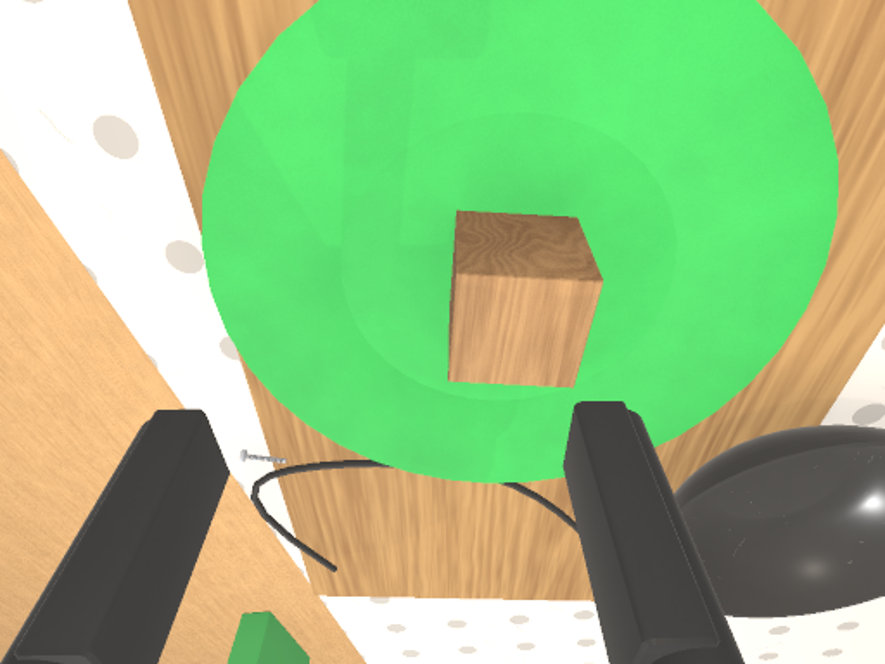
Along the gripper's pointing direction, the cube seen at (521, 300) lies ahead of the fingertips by 8.2 centimeters.
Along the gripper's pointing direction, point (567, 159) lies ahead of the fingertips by 13.0 centimeters.
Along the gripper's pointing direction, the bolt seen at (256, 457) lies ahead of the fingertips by 13.7 centimeters.
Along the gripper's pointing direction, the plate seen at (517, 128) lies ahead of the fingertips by 13.1 centimeters.
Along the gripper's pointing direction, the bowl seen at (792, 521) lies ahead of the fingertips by 12.7 centimeters.
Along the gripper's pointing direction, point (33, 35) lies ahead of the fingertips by 14.0 centimeters.
